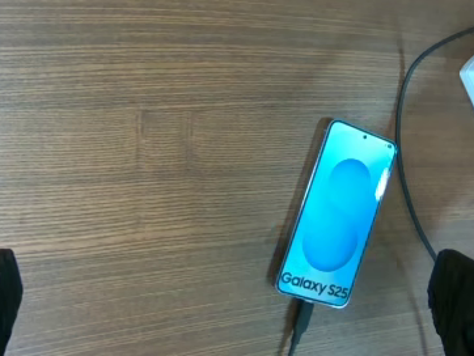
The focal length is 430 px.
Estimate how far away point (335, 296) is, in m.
0.349
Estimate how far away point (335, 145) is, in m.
0.345
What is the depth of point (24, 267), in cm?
28.3
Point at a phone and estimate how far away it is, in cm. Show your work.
Pixel: (352, 168)
Opposite edges: (309, 300), (365, 130)
Size in pixels = √((365 - 309)² + (300 - 130)²) = 179 px
True size ≈ 14.6 cm
Depth = focal length · true size / size in pixels = 430 · 14.6 / 179 = 35.1 cm
